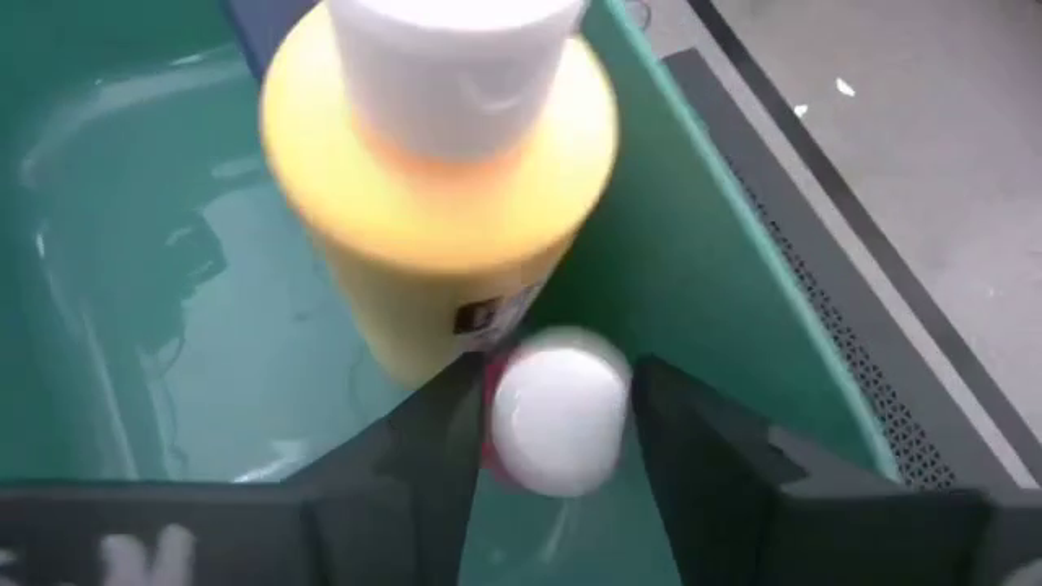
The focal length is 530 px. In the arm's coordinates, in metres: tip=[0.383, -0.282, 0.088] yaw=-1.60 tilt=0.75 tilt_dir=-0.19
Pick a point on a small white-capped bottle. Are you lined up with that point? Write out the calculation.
Small white-capped bottle: at (557, 412)
Where the gripper would land if lowered straight down: (568, 385)
Error right in the image ≈ -0.005 m
Error up in the image ≈ -0.007 m
Image right, in the arm's axes = (cos(yaw), sin(yaw)) = (cos(-1.60), sin(-1.60)) = (-0.029, -1.000)
Image up, in the arm's axes = (-sin(yaw), cos(yaw)) = (1.000, -0.029)
Move = error right * image right + error up * image up = -0.005 * (-0.029, -1.000) + (-0.007) * (1.000, -0.029) = (-0.007, 0.005) m
Goal = tip + move = (0.383, -0.282) + (-0.007, 0.005) = (0.376, -0.277) m
Length of the move = sqrt((-0.007)^2 + 0.005^2) = 0.009 m
Lined up (within 0.02 m)? 0.009 < 0.02, so yes
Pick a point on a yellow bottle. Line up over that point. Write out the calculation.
Yellow bottle: at (438, 194)
Where the gripper would land if lowered straight down: (568, 385)
Error right in the image ≈ -0.028 m
Error up in the image ≈ 0.013 m
Image right, in the arm's axes = (cos(yaw), sin(yaw)) = (cos(-1.60), sin(-1.60)) = (-0.029, -1.000)
Image up, in the arm's axes = (-sin(yaw), cos(yaw)) = (1.000, -0.029)
Move = error right * image right + error up * image up = -0.028 * (-0.029, -1.000) + 0.013 * (1.000, -0.029) = (0.014, 0.028) m
Goal = tip + move = (0.383, -0.282) + (0.014, 0.028) = (0.397, -0.254) m
Length of the move = sqrt(0.014^2 + 0.028^2) = 0.031 m
Lined up before moving (within 0.02 m)? 0.031 >= 0.02, so no
